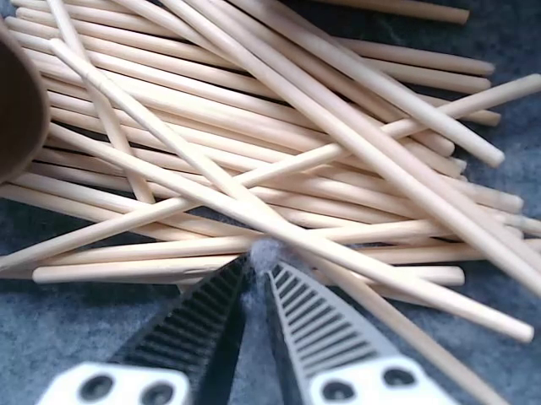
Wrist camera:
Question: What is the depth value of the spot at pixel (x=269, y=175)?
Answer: 12.5 cm

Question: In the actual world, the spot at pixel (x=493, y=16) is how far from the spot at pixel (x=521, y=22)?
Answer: 1.0 cm

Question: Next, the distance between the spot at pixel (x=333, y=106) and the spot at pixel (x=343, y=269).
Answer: 5.1 cm

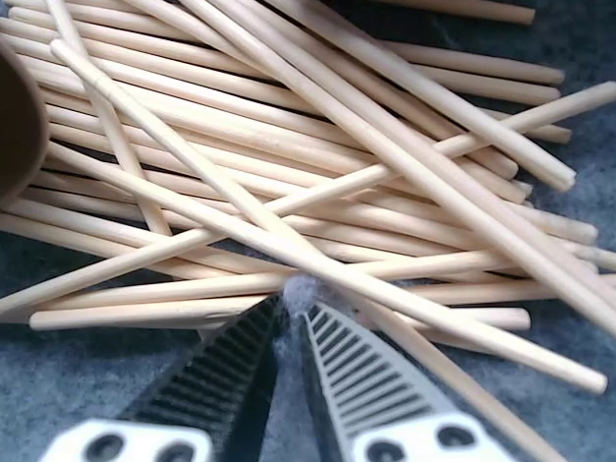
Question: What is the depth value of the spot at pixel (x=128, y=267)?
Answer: 12.9 cm

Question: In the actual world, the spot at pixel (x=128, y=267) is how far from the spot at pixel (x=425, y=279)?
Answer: 8.6 cm

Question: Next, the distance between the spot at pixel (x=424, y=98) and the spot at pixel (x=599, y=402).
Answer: 9.7 cm

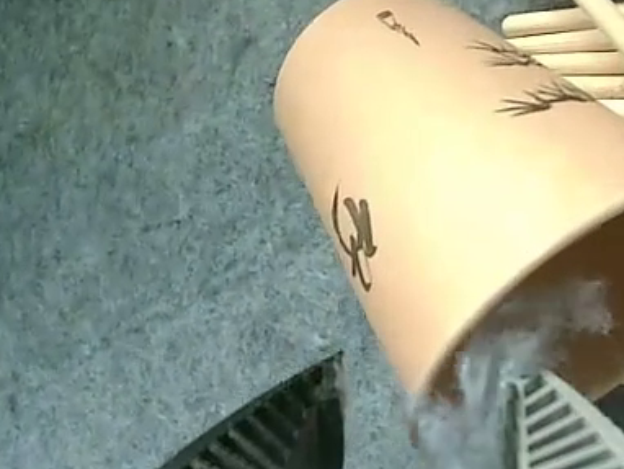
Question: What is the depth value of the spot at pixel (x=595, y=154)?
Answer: 11.5 cm

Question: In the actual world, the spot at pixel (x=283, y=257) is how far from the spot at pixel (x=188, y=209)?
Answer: 4.2 cm

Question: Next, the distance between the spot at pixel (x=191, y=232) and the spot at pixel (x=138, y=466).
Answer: 9.3 cm

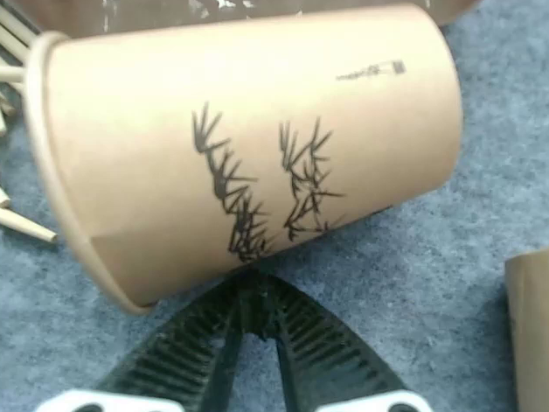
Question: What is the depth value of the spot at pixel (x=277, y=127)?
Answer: 8.0 cm

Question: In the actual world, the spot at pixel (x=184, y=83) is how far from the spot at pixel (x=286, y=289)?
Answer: 6.4 cm

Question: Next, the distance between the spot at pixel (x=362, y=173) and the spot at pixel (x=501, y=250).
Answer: 7.7 cm

